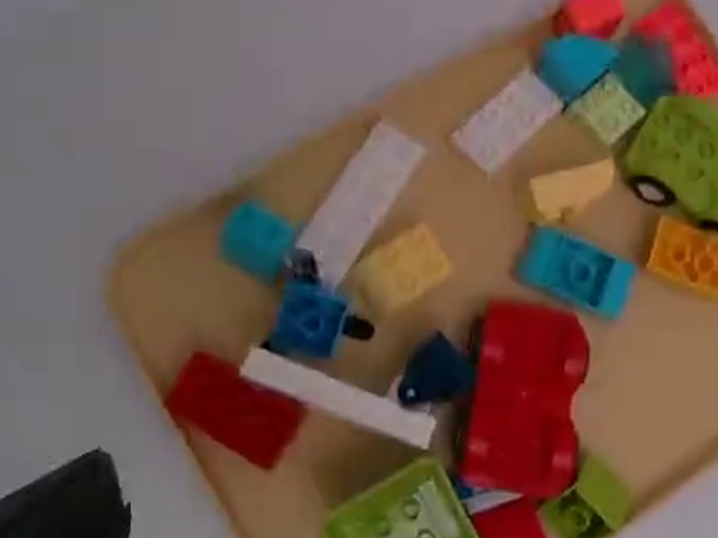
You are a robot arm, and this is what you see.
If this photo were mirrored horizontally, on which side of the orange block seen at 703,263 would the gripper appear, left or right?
Right.
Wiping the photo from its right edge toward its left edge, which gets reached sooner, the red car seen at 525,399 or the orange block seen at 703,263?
The orange block.
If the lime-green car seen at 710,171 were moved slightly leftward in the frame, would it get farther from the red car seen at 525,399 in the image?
No.
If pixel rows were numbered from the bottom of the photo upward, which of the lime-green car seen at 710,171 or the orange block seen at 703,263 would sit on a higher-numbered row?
The lime-green car.
